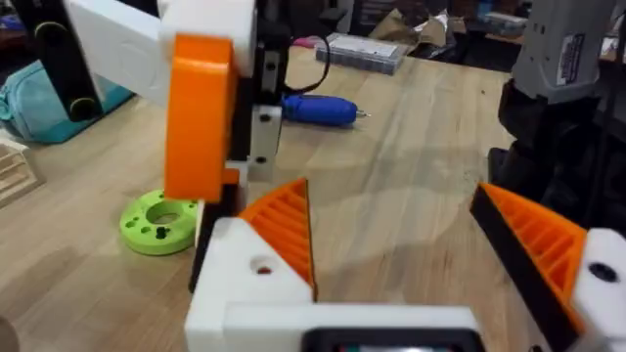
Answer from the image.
The blue screwdriver near (321, 110) has a depth from the camera of 57.0 cm.
The camera sees the lime-green holder near (156, 224) at a depth of 39.3 cm.
Looking through the camera, pixel (382, 151) is about 55.0 cm away.
The vector from the lime-green holder near (156, 224) to pixel (533, 69) has a length of 42.2 cm.
